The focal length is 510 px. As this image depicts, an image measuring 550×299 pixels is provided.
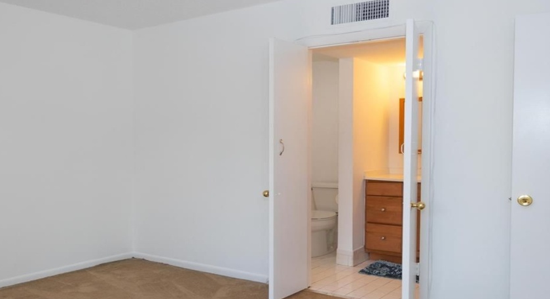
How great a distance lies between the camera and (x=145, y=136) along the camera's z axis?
4.98 meters

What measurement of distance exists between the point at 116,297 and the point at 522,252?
107 inches

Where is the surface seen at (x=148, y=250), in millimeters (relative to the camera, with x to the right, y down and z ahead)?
(-1230, 976, 4952)

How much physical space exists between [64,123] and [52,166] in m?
0.39

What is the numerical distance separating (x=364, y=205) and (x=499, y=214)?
2015 mm

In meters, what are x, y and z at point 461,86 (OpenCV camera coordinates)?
(1.18, -0.40, 3.28)

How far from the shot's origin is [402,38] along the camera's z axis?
3.57 meters

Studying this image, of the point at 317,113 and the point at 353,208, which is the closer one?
the point at 353,208

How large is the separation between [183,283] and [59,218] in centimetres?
127

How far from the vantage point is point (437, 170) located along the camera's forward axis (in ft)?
11.1

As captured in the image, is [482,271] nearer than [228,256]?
Yes

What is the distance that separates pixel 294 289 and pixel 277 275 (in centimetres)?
29

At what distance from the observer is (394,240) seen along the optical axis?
15.9 feet

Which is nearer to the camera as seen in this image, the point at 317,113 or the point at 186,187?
the point at 186,187

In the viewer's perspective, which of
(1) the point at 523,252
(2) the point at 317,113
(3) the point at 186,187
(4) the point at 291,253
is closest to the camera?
(1) the point at 523,252

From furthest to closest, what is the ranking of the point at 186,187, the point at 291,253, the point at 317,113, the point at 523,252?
the point at 317,113, the point at 186,187, the point at 291,253, the point at 523,252

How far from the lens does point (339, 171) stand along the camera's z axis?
502 cm

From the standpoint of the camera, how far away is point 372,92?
5.31 metres

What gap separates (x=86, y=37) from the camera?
15.2 ft

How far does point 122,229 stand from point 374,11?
311 centimetres

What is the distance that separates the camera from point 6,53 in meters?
4.03

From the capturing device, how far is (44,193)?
4304mm

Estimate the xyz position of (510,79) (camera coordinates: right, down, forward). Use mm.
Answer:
(1418, -420, 3128)
